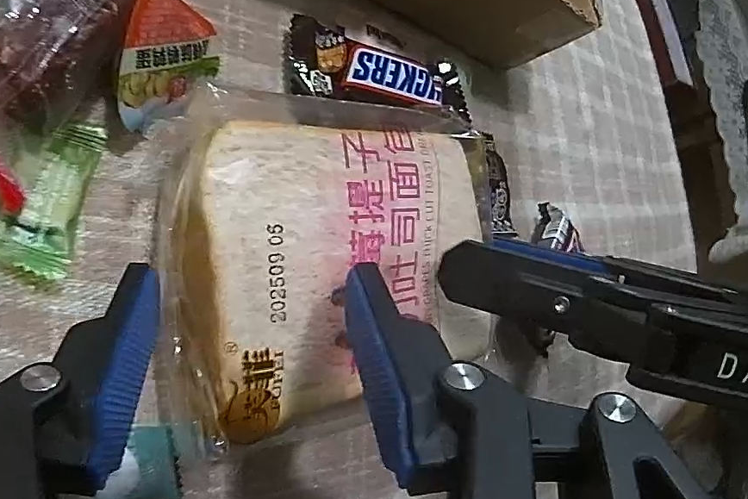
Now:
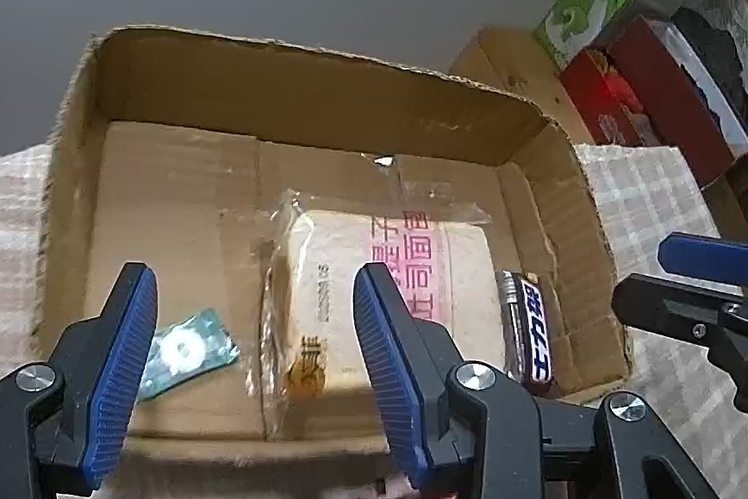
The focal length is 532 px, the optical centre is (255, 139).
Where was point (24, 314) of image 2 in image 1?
out of view
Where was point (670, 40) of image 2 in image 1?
out of view
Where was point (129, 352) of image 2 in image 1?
on the gripper
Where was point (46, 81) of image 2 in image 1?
out of view
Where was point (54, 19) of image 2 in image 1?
out of view
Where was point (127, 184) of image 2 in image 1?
out of view
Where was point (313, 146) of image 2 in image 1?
out of view
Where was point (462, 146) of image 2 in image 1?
out of view
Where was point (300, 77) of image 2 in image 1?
out of view
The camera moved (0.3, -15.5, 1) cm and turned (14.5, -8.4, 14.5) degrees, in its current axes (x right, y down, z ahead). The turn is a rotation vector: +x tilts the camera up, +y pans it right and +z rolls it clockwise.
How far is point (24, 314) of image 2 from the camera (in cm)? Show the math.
Match in image 1: out of view, so can't triangulate
Depth by eye ~ 20.3 cm
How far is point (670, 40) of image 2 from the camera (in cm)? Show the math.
Match in image 1: out of view, so can't triangulate
Depth by eye ~ 74.1 cm
